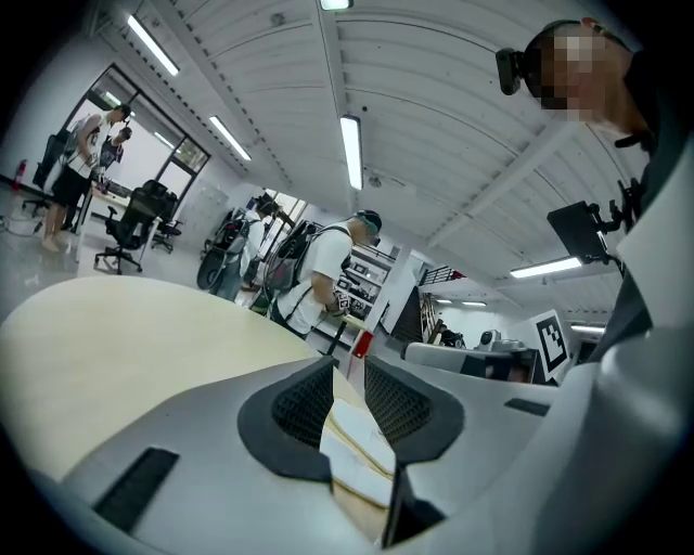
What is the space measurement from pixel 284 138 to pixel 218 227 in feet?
11.405

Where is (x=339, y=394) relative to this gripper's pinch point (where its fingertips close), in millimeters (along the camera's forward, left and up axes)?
(409, 35, -364)

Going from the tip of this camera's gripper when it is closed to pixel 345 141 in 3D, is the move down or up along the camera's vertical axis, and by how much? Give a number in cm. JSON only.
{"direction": "up", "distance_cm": 163.7}

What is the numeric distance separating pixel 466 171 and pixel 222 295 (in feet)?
10.594

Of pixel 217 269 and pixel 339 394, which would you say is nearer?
pixel 339 394

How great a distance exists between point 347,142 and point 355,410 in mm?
2298

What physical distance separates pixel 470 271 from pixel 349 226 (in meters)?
3.697

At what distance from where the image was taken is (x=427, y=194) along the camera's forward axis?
7.303 feet

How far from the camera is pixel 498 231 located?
6.564 ft

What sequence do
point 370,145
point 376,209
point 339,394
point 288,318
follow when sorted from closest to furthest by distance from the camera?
point 339,394, point 288,318, point 370,145, point 376,209

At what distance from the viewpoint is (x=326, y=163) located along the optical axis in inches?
104.59

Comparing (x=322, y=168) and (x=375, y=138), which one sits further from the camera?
(x=322, y=168)

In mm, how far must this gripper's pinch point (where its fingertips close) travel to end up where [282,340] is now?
699

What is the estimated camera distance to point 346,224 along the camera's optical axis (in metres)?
1.068

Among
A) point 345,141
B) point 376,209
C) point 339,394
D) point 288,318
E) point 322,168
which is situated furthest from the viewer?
point 376,209

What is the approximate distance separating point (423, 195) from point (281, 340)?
9.066ft

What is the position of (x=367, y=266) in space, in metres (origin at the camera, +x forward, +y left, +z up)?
(3.346, -0.402, 0.254)

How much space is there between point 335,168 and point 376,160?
94.8 centimetres

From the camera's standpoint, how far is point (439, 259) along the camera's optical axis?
3.490 metres

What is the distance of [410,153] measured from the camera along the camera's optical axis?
171.5 centimetres

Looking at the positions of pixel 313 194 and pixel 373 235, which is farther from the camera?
pixel 313 194

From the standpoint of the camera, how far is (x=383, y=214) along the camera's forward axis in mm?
3529

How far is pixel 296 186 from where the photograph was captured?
4151 millimetres

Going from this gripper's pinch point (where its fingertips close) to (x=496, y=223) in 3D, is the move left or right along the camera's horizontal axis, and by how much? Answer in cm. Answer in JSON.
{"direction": "right", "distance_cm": 223.5}

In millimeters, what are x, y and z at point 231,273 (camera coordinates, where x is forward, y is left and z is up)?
(1638, 1317, 54)

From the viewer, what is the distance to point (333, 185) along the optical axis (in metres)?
3.347

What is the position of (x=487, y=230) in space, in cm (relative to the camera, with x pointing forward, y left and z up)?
(208.2, -221.7, 76.5)
